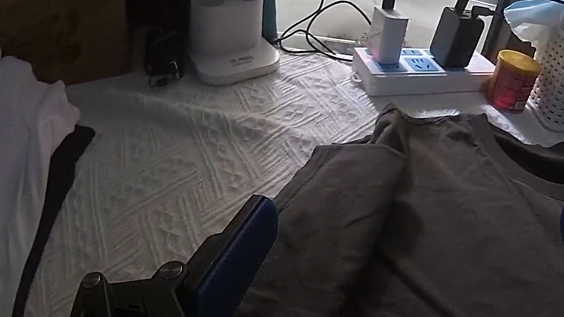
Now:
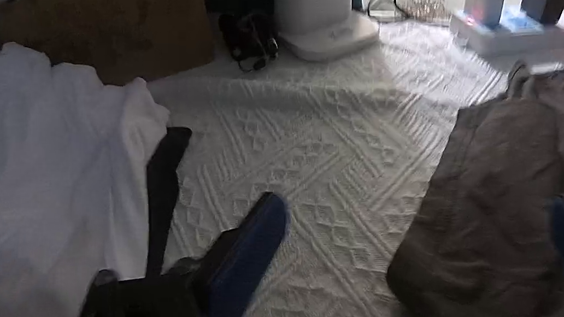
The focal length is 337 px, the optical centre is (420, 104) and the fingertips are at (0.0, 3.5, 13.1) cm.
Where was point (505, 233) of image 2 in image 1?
[298, 273]
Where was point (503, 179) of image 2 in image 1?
[314, 222]
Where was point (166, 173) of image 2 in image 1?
[66, 165]
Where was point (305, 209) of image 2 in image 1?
[154, 214]
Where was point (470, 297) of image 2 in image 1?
out of view
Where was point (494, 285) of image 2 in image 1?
out of view
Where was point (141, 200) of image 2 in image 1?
[42, 183]
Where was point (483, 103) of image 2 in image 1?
[343, 144]
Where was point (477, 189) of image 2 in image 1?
[288, 227]
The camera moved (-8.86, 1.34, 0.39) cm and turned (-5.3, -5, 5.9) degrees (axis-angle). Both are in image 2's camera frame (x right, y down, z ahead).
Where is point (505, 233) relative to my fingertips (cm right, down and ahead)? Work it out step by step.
Match in image 1: (298, 273)
Lens distortion: too large to triangulate
Depth ≈ 16.9 cm
Right of the camera ≈ 4.6 cm
Down from the camera ≈ 7.0 cm
From the fingertips = (right, down, depth) - fingertips = (4.6, 7.0, 16.9) - (0.0, 3.5, 13.1) = (4.6, 3.5, 3.8) cm
Is that point where the fingertips would close? no
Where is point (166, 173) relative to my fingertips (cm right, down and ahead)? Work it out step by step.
Match in image 1: (66, 165)
Lens distortion: too large to triangulate
Depth ≈ 16.9 cm
Right of the camera ≈ -16.4 cm
Down from the camera ≈ 4.5 cm
From the fingertips = (right, down, depth) - fingertips = (-16.4, 4.5, 16.9) - (0.0, 3.5, 13.1) = (-16.4, 1.0, 3.8) cm
Is that point where the fingertips would close? no
